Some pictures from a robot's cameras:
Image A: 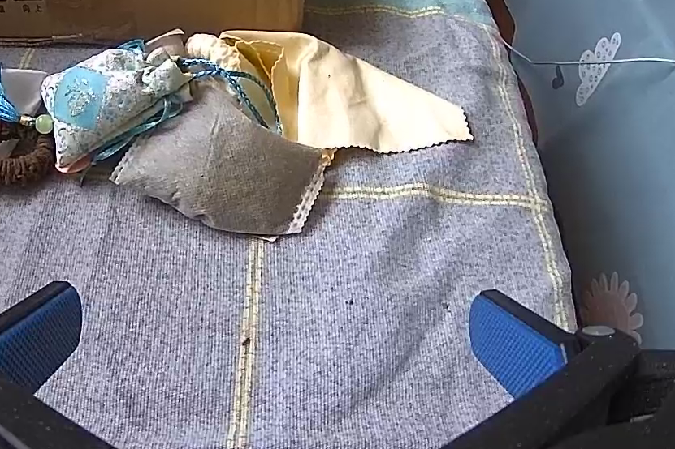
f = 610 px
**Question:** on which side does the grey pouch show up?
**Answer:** Left.

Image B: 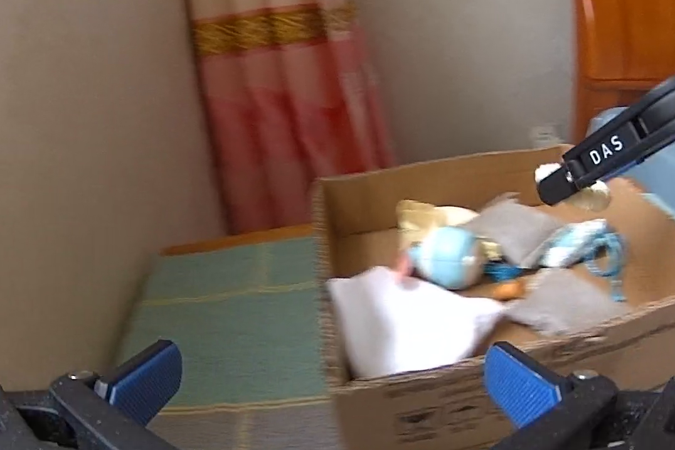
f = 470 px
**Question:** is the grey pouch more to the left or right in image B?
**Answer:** Right.

